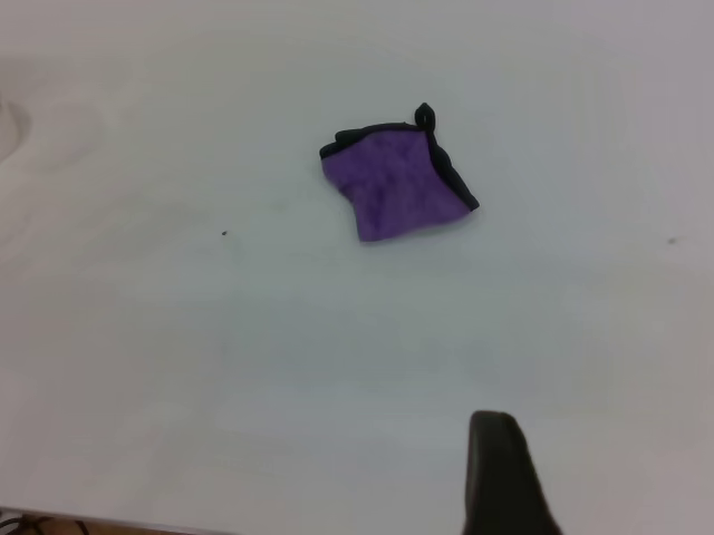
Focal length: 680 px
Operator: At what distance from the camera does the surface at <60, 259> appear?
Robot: approx. 0.589 meters
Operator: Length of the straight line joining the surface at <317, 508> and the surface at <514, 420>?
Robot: approx. 0.151 meters
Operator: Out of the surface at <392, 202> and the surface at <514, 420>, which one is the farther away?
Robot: the surface at <392, 202>
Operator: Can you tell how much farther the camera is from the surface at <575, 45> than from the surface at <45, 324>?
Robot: approx. 0.123 meters
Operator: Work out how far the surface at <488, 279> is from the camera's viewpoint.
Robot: approx. 0.545 meters
